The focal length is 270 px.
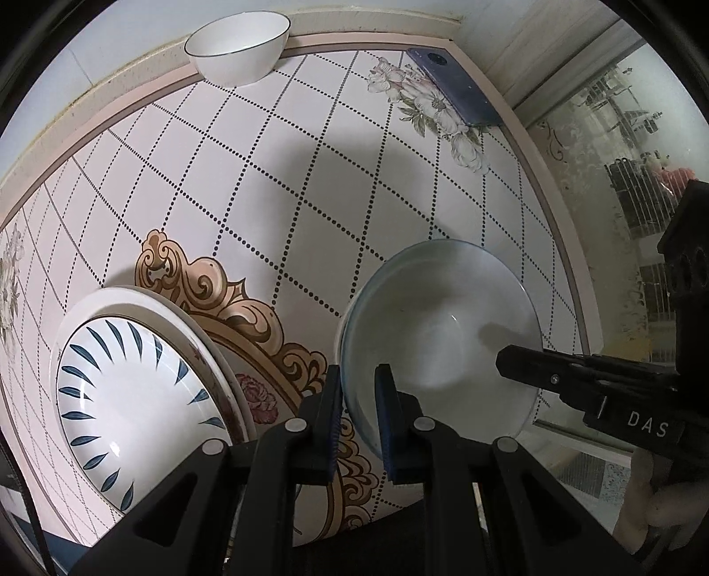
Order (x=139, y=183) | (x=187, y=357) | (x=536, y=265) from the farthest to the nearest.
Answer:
(x=536, y=265) > (x=139, y=183) > (x=187, y=357)

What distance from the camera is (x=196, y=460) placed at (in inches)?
2.21

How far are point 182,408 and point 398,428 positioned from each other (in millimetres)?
176

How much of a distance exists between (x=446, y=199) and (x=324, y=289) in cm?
15.2

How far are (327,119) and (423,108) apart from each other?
0.122m

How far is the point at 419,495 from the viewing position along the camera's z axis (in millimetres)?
213

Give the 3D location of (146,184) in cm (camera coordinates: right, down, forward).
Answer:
(-21.5, -11.8, 19.8)

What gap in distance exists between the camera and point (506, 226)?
263 millimetres

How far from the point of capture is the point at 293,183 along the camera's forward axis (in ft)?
0.740

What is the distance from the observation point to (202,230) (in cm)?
20.6

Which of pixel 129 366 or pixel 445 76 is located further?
pixel 445 76

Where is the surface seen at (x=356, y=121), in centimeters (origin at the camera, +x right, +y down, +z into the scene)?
(0.0, -19.0, 24.5)

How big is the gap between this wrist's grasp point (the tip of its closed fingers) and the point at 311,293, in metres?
0.102

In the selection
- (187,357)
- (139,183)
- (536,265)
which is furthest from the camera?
(536,265)

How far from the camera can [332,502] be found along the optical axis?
0.198m

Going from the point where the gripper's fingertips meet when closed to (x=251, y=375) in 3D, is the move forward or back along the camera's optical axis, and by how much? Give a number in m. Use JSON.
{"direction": "forward", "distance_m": 0.071}

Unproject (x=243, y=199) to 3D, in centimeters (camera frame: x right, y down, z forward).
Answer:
(-10.1, -8.9, 21.6)

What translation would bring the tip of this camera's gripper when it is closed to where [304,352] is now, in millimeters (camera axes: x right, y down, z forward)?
(-41, 8, 81)

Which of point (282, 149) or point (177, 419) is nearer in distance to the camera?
point (177, 419)

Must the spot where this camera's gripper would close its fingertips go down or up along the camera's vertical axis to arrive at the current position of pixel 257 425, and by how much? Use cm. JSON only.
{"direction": "down", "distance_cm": 6.9}

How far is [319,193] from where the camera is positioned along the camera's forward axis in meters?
0.229

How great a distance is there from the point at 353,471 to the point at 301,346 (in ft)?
0.402

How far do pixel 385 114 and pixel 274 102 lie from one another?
0.125 m

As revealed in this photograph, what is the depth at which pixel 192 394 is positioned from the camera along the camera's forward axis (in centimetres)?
16.0

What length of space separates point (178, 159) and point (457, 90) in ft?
1.182

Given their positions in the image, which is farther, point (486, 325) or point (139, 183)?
point (139, 183)

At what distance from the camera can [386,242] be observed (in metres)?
0.234
